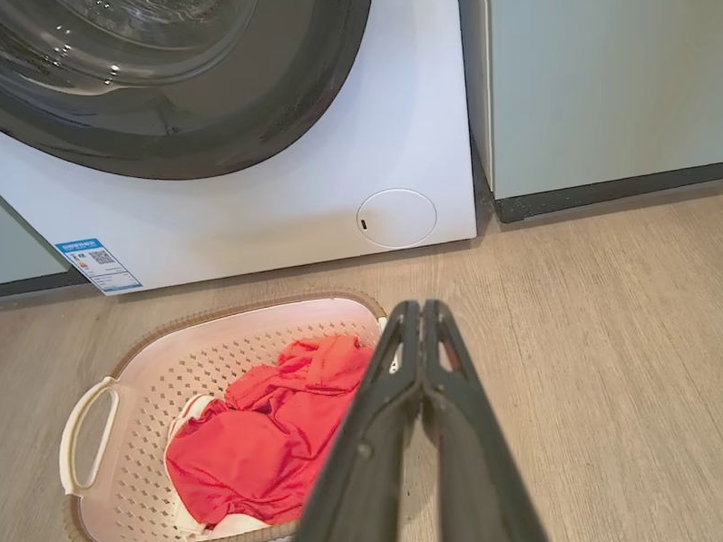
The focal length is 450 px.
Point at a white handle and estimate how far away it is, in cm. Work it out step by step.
Location: (73, 485)
Edges: (65, 492), (107, 376)
Size in pixels = √((107 − 65)² + (492 − 376)²) = 123 px
Actual size ≈ 10.4 cm
Distance from the camera = focal length × actual size ÷ size in pixels = 450 × 10.4 ÷ 123 = 38.0 cm
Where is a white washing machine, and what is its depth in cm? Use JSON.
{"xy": [182, 72], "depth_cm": 46.0}
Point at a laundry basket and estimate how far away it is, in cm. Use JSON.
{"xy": [198, 353], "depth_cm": 50.1}
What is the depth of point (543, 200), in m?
0.649
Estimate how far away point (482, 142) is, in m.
0.588
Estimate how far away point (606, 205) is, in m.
0.718
